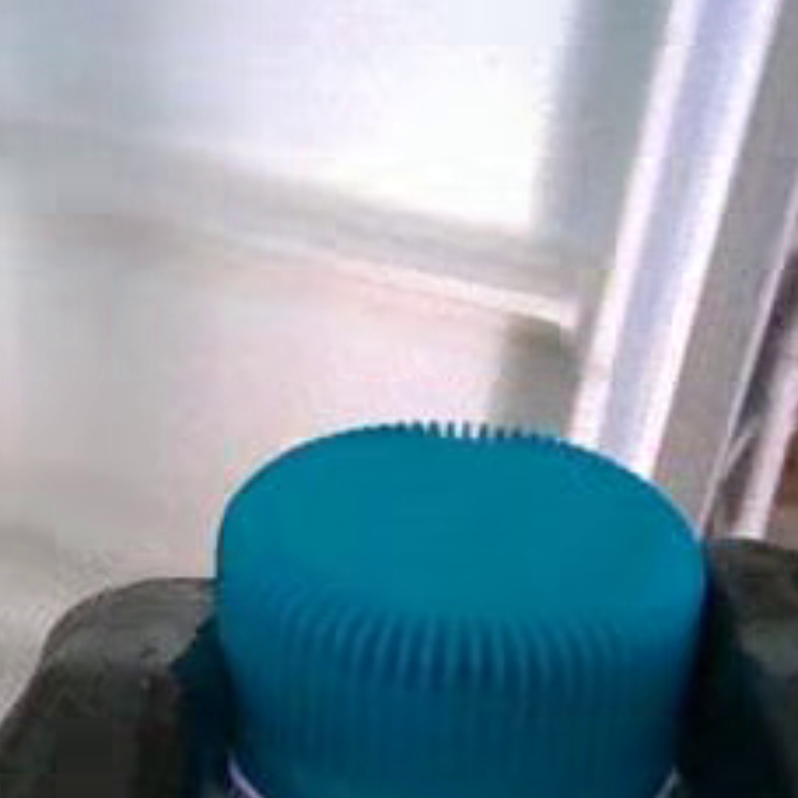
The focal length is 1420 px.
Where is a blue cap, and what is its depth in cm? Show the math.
Pixel: (456, 610)
Edges: (220, 638), (689, 664)
Size in pixels = sqrt((689 - 220)^2 + (664 - 638)^2) = 470 px
Real size ≈ 2.7 cm
Distance from the camera = focal length * real size / size in pixels = 1420 * 2.7 / 470 = 8.2 cm
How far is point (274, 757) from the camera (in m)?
0.08
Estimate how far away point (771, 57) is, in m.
0.46
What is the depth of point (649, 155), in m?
0.50
